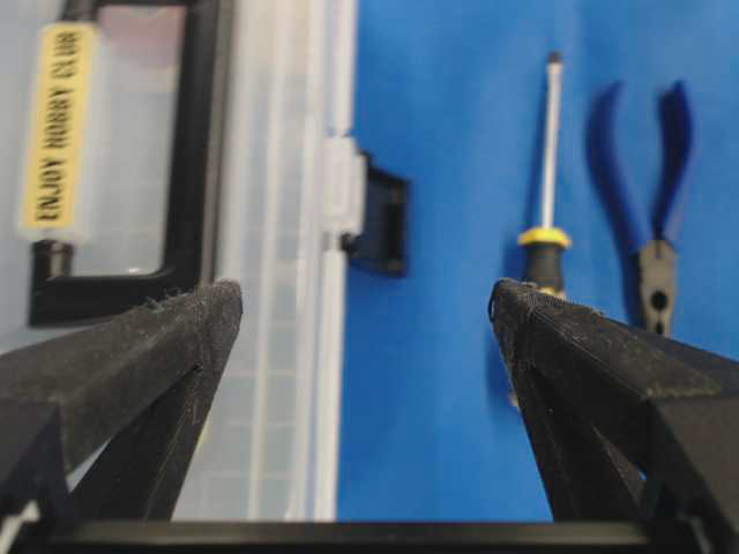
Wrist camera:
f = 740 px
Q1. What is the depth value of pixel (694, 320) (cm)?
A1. 36.6 cm

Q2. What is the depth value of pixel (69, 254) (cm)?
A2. 23.4 cm

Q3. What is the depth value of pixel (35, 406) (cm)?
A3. 9.2 cm

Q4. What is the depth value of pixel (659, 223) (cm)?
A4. 36.9 cm

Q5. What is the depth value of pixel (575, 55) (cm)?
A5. 38.8 cm

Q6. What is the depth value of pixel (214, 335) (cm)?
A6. 14.8 cm

